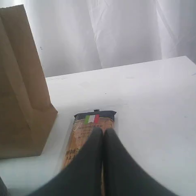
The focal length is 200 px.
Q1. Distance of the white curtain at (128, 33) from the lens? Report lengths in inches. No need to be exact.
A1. In this image, the depth of the white curtain at (128, 33) is roughly 28 inches.

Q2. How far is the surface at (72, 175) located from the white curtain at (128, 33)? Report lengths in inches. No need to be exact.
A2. distance from the surface at (72, 175) to the white curtain at (128, 33) is roughly 27 inches

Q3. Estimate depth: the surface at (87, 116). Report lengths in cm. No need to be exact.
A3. The surface at (87, 116) is at a depth of 45 centimeters.

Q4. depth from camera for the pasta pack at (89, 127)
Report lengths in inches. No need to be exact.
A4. The depth of the pasta pack at (89, 127) is 17 inches.

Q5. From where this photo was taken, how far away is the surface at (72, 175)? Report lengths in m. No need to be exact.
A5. The surface at (72, 175) has a depth from the camera of 0.07 meters.

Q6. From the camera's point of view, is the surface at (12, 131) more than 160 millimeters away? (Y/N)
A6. Y

